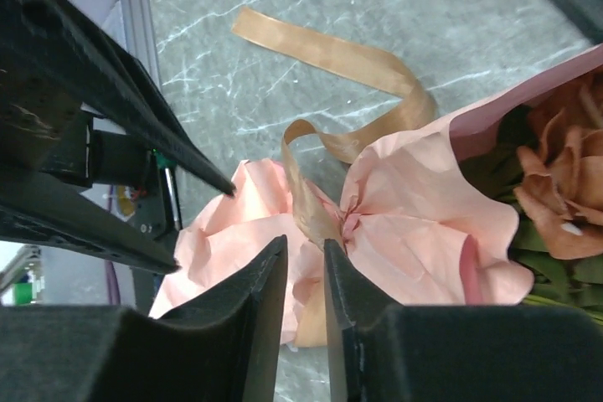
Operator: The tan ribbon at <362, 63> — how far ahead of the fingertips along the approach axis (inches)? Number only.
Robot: 6.7
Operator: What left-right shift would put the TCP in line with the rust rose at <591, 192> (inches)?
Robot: right by 3.7
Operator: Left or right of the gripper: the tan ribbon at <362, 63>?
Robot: right
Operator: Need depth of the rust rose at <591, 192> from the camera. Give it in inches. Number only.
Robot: 4.6
